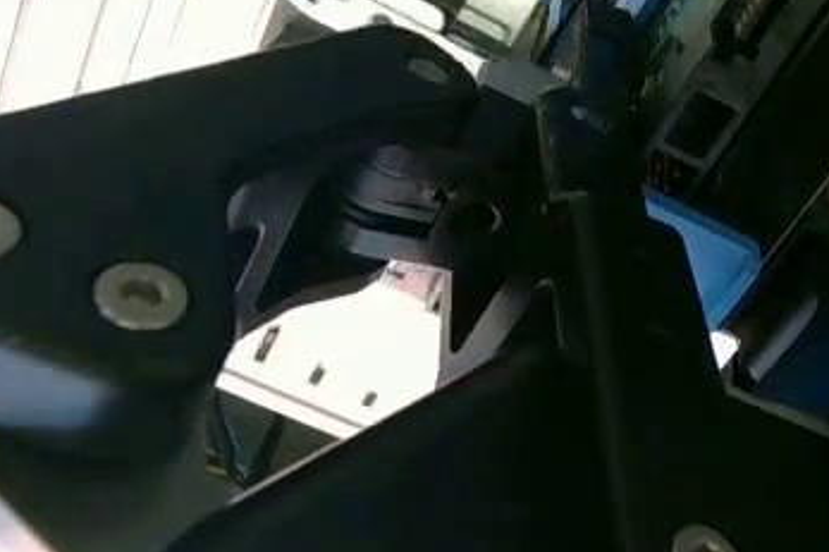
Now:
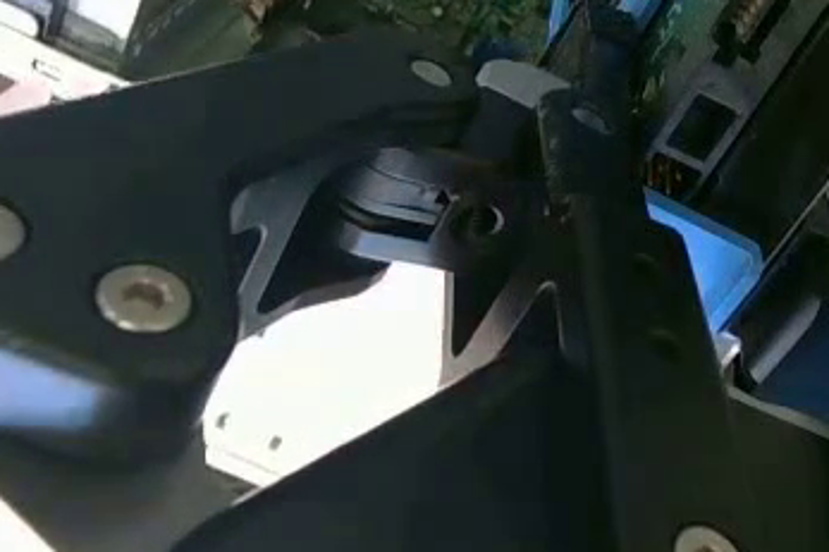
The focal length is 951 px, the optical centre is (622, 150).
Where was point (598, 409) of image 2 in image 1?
on the gripper
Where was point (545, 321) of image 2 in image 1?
on the gripper
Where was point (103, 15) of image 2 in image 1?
[501, 10]
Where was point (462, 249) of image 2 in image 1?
on the gripper
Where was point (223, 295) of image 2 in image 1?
on the gripper
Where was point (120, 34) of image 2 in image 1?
[514, 30]
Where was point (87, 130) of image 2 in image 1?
on the gripper
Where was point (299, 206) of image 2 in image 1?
on the gripper
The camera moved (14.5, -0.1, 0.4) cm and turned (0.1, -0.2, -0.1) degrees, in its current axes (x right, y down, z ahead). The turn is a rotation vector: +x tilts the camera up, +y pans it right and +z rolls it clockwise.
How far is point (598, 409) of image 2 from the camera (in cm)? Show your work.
Same point in image 1: it moves with the camera, so can't triangulate
Depth ≈ 7.5 cm
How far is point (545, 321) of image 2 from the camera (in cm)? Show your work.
Same point in image 1: it moves with the camera, so can't triangulate
Depth ≈ 9.5 cm
